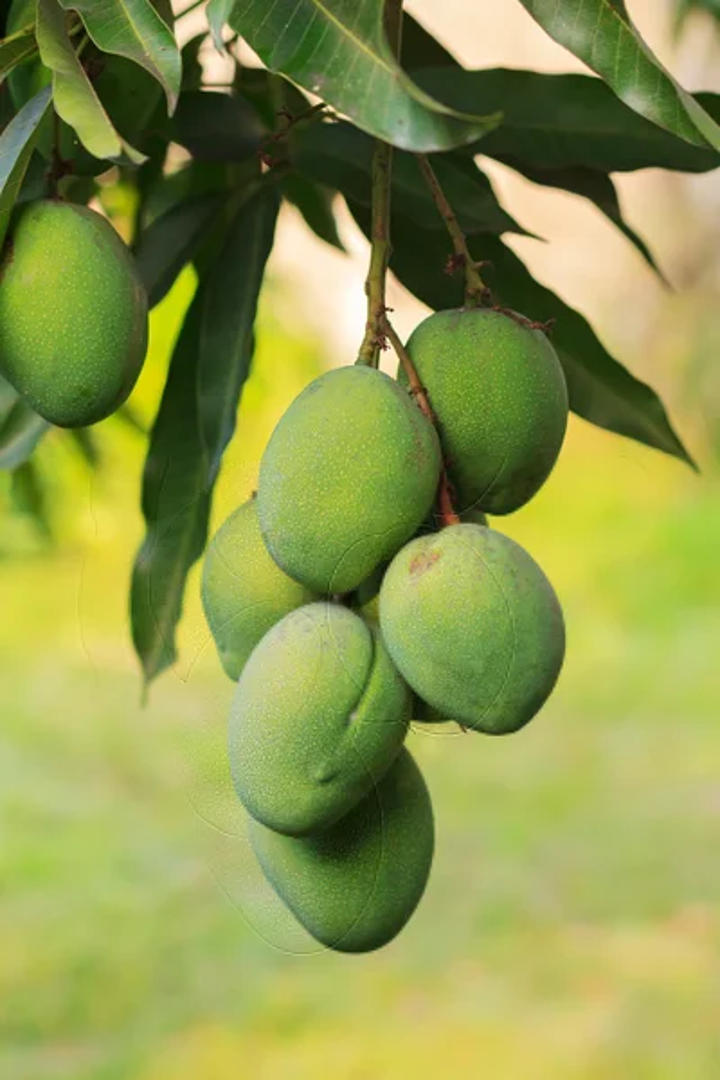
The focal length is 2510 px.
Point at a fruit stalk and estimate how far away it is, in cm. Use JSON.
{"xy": [458, 240], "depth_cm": 119.0}
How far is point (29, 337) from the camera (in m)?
1.146
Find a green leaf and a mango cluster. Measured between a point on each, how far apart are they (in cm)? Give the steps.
Green leaf: at (170, 508), depth ≈ 123.1 cm
Mango cluster: at (386, 607), depth ≈ 106.8 cm
Difference in the image plane ≈ 11.3 cm
Depth difference = 123.1 - 106.8 = 16.3 cm
Total distance = sqrt(difference in the image plane^2 + depth difference^2) = sqrt(11.3^2 + 16.3^2) = 19.8 cm
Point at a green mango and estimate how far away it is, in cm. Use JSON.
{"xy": [315, 719], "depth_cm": 105.5}
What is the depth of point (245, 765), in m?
1.066
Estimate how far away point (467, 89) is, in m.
1.381
